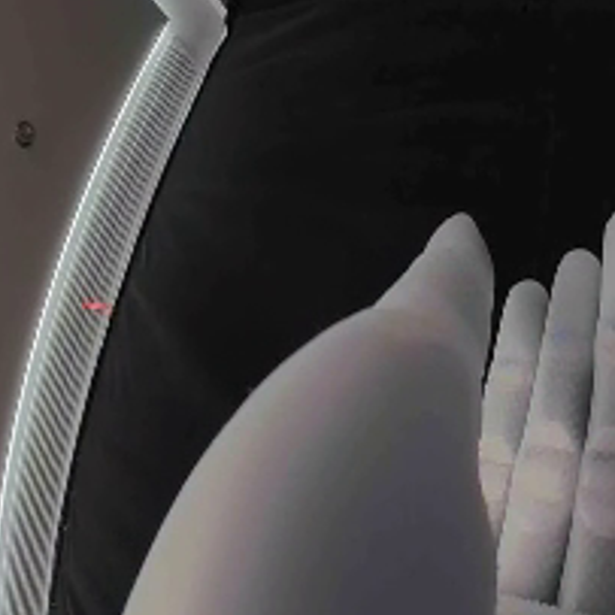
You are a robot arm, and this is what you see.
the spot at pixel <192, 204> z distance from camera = 129 cm
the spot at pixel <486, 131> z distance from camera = 72 cm
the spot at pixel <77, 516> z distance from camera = 118 cm
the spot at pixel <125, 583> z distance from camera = 94 cm
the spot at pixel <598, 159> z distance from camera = 57 cm
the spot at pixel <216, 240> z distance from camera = 114 cm
